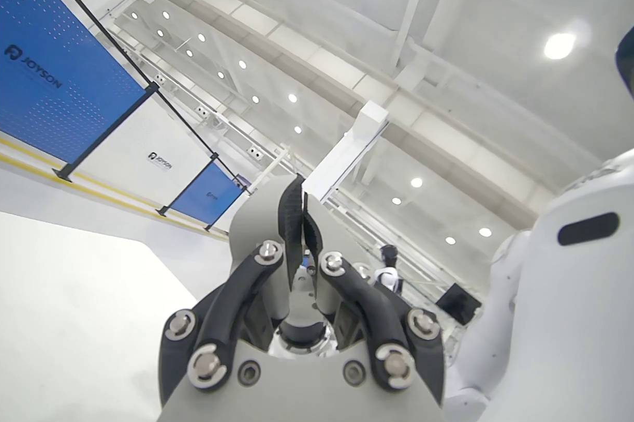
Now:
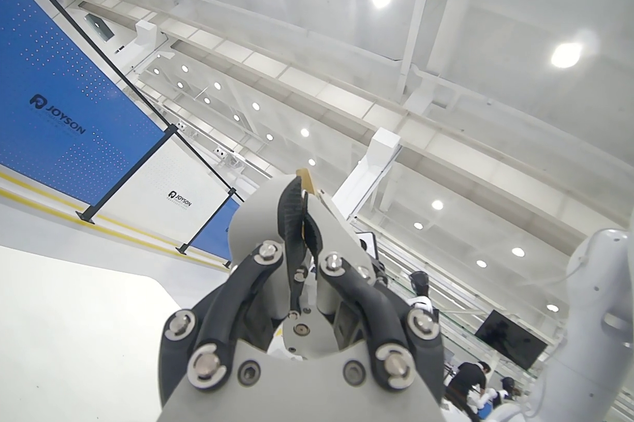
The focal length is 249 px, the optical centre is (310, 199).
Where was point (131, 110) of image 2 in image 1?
[109, 64]
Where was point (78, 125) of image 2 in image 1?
[54, 79]
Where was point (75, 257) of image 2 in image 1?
[55, 216]
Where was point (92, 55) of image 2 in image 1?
[69, 3]
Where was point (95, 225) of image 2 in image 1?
[72, 183]
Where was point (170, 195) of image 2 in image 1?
[150, 156]
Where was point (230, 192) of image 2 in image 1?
[212, 156]
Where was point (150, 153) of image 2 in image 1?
[129, 111]
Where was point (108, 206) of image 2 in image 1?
[85, 164]
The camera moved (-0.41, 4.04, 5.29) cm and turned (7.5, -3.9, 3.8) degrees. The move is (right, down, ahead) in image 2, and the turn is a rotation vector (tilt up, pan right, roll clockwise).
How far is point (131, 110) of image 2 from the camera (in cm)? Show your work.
Match in image 1: (109, 64)
Lens distortion: too large to triangulate
Depth by eye ≈ 198.4 cm
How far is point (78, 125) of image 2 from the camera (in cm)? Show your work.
Match in image 1: (54, 79)
Lens distortion: too large to triangulate
Depth by eye ≈ 172.9 cm
